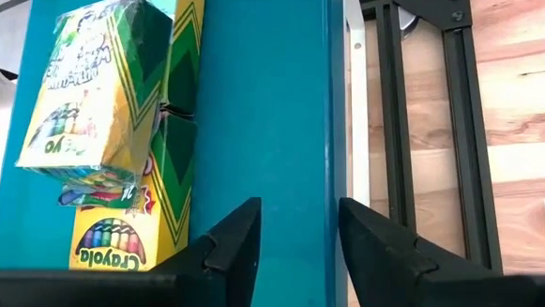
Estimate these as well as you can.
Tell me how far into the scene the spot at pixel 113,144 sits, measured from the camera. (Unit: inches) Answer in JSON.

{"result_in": 5.6}

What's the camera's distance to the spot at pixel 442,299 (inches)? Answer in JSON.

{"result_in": 2.0}

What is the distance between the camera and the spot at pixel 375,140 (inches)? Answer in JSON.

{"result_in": 11.5}

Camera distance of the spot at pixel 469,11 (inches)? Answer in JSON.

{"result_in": 10.3}

